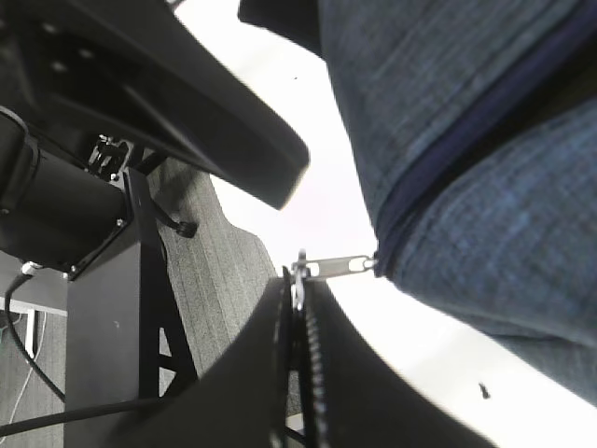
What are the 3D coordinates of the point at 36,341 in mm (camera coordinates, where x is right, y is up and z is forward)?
(-1320, -670, 2310)

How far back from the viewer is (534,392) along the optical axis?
206 millimetres

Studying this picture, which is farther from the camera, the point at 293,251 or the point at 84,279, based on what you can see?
the point at 84,279

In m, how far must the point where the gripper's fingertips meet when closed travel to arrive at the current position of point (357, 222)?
0.19

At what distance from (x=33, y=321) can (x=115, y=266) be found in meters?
2.38

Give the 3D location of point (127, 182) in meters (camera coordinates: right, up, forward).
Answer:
(-0.184, 0.026, 0.487)

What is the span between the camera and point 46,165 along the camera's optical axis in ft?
1.35

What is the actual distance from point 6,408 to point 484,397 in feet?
9.22

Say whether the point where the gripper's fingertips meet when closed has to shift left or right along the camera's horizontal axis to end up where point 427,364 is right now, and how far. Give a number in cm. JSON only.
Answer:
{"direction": "right", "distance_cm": 6.8}

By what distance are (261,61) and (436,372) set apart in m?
0.35

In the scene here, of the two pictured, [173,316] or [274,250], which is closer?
[274,250]

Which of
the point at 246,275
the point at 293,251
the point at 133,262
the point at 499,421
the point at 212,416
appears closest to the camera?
the point at 212,416

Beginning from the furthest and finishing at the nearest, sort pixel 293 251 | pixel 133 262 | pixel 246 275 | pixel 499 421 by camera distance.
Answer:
pixel 246 275, pixel 133 262, pixel 293 251, pixel 499 421

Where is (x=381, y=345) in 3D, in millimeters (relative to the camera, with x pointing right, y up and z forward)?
(46, -79, 263)

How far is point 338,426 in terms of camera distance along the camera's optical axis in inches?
2.36

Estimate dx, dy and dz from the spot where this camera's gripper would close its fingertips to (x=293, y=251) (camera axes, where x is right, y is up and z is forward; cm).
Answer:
(-0.4, -0.7, 21.5)

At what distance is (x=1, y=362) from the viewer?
260.2cm

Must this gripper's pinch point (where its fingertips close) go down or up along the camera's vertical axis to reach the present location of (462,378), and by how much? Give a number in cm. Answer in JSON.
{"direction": "down", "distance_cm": 5.9}

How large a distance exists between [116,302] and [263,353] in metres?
0.40

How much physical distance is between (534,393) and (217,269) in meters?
1.47

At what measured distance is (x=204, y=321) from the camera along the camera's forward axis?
1556 mm

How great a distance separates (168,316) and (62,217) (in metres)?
0.13

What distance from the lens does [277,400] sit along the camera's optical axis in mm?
67

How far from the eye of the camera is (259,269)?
1.47 m

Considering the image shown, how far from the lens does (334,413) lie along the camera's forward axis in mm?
63

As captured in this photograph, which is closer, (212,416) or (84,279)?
(212,416)

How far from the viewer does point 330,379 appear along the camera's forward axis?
0.07 meters
